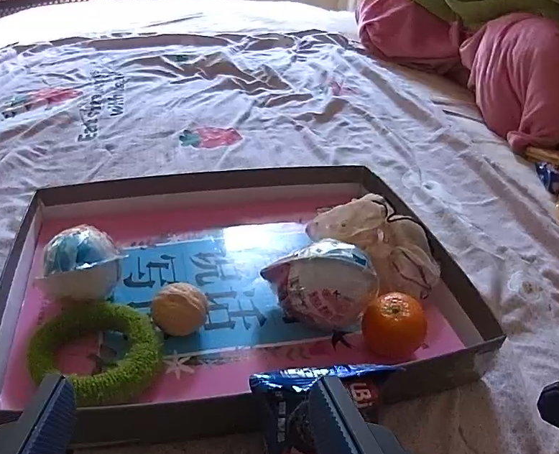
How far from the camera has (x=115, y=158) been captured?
1.479ft

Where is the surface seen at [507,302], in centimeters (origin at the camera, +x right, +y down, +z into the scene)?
(19.2, 5.6, 33.0)

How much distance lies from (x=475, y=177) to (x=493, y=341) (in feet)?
1.04

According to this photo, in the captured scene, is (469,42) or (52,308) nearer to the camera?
(52,308)

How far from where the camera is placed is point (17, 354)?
0.23 metres

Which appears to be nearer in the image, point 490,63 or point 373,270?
point 373,270

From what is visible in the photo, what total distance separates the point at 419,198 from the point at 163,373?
12.56 inches

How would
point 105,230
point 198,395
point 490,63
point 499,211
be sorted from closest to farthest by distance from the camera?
1. point 198,395
2. point 105,230
3. point 499,211
4. point 490,63

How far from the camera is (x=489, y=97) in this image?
2.318 ft

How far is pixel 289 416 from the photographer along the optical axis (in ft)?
0.58

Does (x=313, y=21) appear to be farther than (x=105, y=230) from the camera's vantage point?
Yes

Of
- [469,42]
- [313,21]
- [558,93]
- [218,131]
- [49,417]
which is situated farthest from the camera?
[313,21]

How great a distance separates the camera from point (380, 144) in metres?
0.55

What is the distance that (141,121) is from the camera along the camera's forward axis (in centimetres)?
52.6

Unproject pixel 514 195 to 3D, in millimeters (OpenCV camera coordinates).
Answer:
(272, -41, 459)

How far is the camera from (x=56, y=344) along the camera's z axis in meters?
0.23

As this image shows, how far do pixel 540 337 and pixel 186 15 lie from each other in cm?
123.8

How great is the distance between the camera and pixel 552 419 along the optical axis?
0.15m

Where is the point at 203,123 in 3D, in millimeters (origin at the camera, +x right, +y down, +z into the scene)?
(-92, -131, 542)

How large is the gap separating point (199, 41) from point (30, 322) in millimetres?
747

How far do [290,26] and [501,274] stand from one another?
0.94 metres

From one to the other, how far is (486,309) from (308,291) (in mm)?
124

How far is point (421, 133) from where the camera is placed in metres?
0.60
